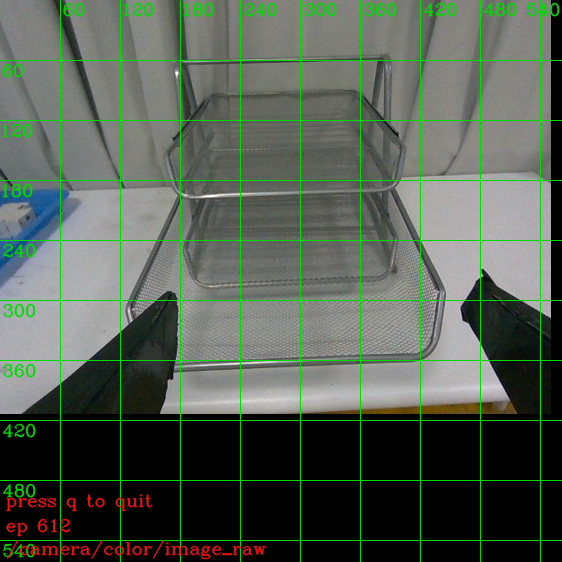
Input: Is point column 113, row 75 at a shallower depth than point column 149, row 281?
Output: no
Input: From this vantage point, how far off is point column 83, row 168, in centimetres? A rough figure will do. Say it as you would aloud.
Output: seventy centimetres
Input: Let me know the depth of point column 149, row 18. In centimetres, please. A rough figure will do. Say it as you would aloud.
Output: fifty-six centimetres
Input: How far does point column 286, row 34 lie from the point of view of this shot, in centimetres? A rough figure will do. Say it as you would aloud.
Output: sixty centimetres
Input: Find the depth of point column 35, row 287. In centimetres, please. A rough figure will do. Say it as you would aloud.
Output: fifty centimetres
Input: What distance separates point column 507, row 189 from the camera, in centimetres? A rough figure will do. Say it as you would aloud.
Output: seventy centimetres
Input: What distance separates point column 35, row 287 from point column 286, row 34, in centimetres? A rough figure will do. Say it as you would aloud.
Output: fifty-five centimetres
